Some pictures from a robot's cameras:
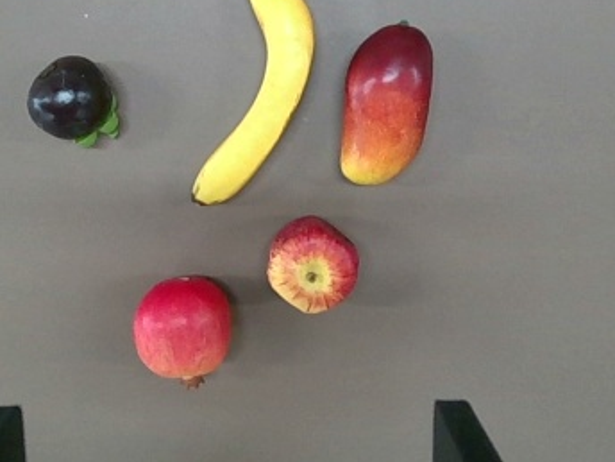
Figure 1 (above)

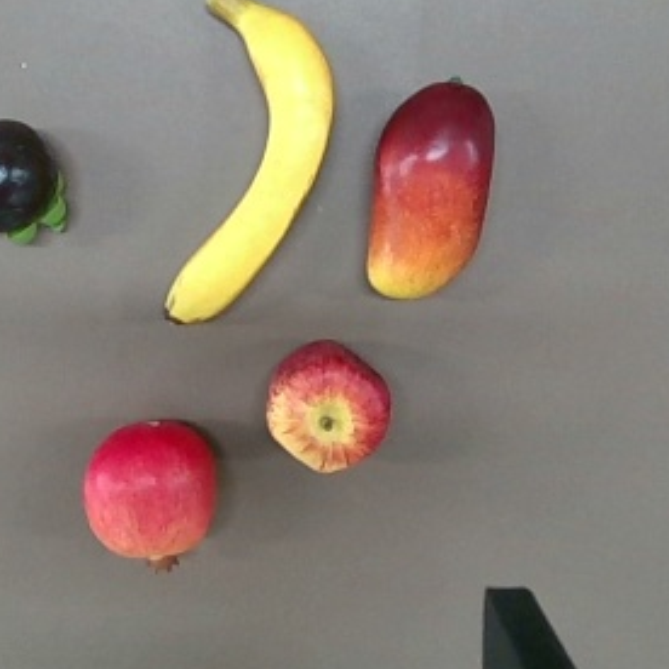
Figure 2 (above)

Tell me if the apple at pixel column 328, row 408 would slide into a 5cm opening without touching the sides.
No
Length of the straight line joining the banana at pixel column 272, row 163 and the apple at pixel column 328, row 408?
About 13.6cm
